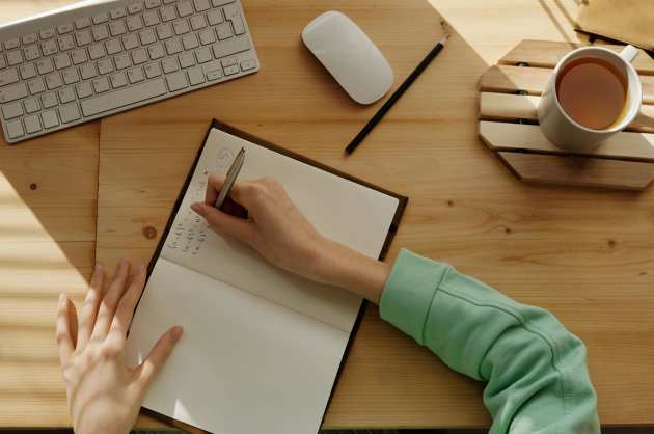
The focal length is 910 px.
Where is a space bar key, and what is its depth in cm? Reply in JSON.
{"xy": [124, 98], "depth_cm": 95.2}
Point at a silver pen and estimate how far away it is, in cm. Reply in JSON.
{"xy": [230, 179], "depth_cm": 88.2}
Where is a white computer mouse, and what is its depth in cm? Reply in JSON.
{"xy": [349, 56], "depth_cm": 96.2}
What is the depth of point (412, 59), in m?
0.98
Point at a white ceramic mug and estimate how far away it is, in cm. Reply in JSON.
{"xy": [572, 128], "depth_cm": 89.3}
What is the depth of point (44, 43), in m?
0.95
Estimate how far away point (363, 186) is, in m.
0.95
